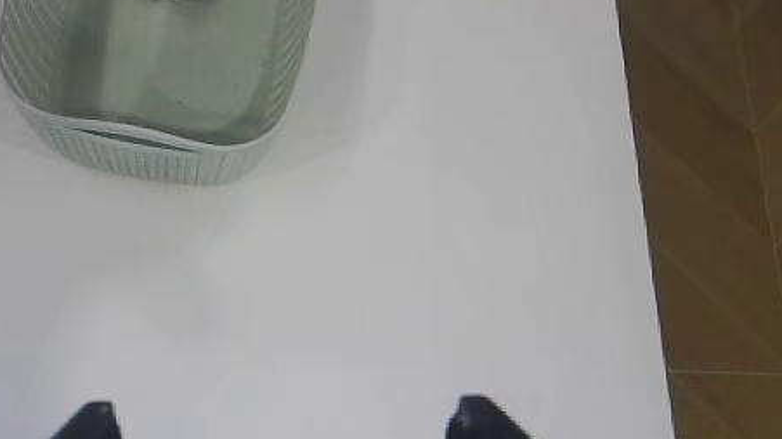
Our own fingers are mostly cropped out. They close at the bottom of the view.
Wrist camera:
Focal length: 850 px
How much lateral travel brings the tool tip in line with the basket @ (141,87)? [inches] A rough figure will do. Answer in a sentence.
The horizontal offset in the image from the tool tip to the basket @ (141,87) is 3 in to the left.

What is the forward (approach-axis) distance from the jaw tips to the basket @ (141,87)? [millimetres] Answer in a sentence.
Along the gripper's pointing direction, the basket @ (141,87) lies ahead of the fingertips by 415 mm.

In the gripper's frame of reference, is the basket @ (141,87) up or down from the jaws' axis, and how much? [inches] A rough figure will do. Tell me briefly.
You'd move 2 in down.

